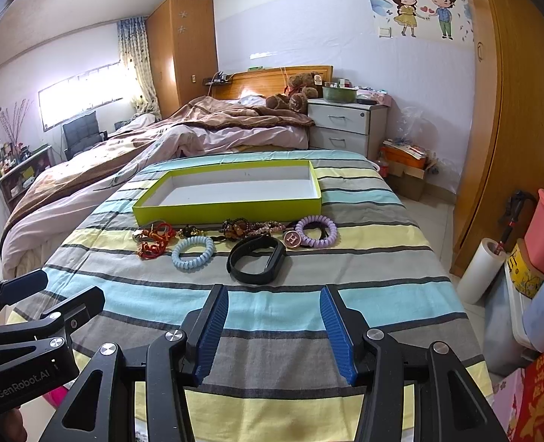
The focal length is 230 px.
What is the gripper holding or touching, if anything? Nothing
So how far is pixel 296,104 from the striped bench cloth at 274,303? 136.2 cm
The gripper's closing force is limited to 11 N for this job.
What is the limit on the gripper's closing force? 11 N
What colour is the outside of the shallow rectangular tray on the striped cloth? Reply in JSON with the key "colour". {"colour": "green"}
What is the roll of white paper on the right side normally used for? It is normally used for wiping up spills and cleaning surfaces.
